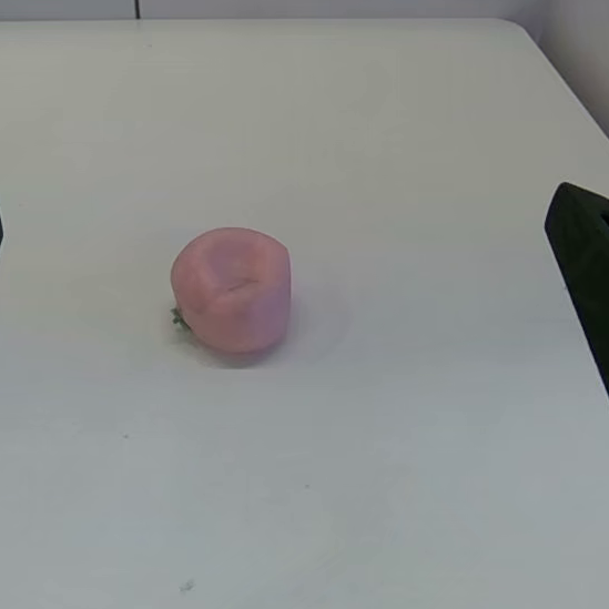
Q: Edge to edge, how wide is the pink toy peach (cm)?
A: It measures about 5.7cm.
